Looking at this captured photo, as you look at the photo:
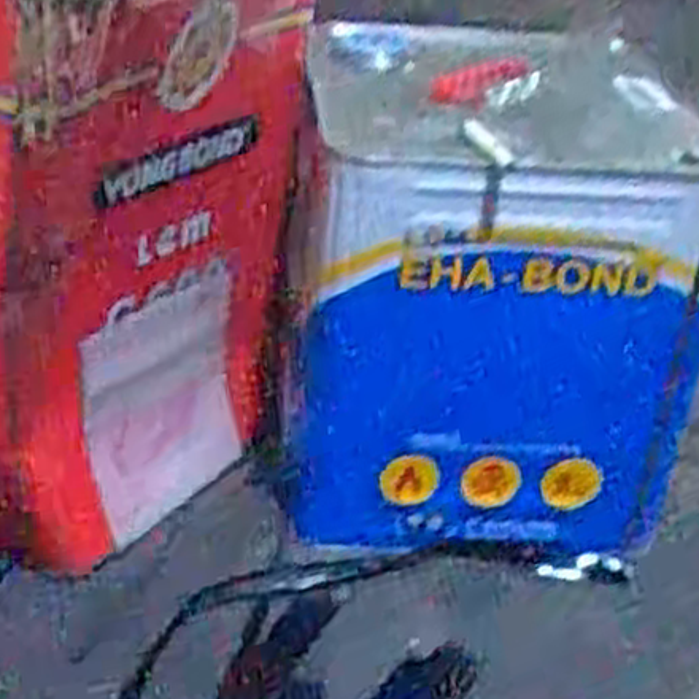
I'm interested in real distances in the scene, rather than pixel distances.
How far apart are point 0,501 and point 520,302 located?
0.996 ft

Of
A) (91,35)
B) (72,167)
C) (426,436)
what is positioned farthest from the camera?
(426,436)

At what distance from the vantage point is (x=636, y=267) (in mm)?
684

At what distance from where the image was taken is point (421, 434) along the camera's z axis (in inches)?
28.93

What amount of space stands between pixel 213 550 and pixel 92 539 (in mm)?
72

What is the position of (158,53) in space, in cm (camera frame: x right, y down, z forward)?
(-9.5, -14.6, 62.7)

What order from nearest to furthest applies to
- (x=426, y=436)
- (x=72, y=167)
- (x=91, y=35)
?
(x=91, y=35), (x=72, y=167), (x=426, y=436)

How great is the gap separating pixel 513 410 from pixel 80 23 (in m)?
0.325

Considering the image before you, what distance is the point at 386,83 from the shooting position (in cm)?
78.4

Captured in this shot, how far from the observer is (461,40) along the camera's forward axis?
822 millimetres

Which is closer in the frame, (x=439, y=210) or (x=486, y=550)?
(x=439, y=210)

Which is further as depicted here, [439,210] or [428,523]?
[428,523]

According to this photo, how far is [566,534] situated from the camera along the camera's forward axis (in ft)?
2.494

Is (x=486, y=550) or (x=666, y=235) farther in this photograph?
(x=486, y=550)

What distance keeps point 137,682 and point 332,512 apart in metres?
0.153

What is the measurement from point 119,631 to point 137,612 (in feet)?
0.051

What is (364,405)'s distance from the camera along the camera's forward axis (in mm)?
724

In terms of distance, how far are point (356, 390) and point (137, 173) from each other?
171 mm

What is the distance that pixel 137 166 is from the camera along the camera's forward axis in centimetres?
67.9

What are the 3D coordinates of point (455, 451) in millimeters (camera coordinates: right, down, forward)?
(62, 60, 741)

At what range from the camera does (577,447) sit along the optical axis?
2.427 feet

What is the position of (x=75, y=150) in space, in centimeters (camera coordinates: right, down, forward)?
(-14.0, -10.2, 64.3)

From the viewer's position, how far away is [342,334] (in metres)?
0.697
